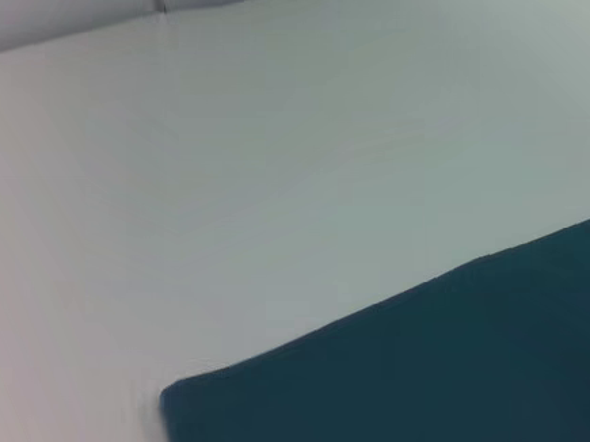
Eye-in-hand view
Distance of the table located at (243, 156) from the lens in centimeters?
Roughly 56 centimeters.
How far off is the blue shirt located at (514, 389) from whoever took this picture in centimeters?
Roughly 36 centimeters.
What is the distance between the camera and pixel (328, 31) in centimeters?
Roughly 72 centimeters.
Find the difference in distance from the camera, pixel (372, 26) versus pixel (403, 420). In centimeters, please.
Roughly 36 centimeters.
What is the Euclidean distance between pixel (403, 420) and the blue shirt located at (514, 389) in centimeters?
Roughly 5 centimeters.
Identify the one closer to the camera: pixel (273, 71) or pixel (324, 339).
Pixel (324, 339).
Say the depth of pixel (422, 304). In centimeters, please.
Roughly 41 centimeters.
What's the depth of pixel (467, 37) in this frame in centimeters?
Roughly 66 centimeters.
